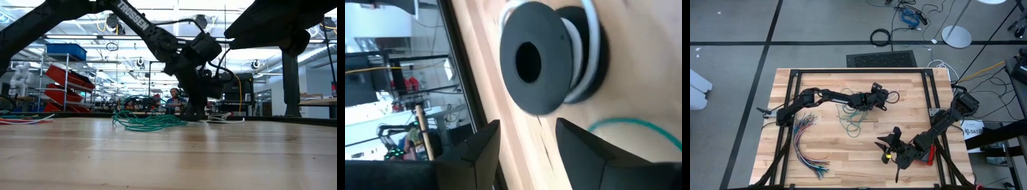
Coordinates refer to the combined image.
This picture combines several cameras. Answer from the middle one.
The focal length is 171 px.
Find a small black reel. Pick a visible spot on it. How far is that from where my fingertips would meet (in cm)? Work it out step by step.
Where the fingertips would meet: at (530, 126), depth ~ 11.0 cm
Small black reel: at (528, 55), depth ~ 11.3 cm
Forward = object depth - fingertip depth = 11.3 - 11.0 = 0.3 cm
Right of the fingertips ~ -0.1 cm
Down from the fingertips ~ -4.6 cm
Distance = sqrt(forward**2 + right**2 + down**2) = sqrt(0.3**2 + (-0.1)**2 + (-4.6)**2) = 4.6 cm
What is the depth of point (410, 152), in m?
2.008
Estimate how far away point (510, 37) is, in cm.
11.8
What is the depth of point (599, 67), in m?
0.105
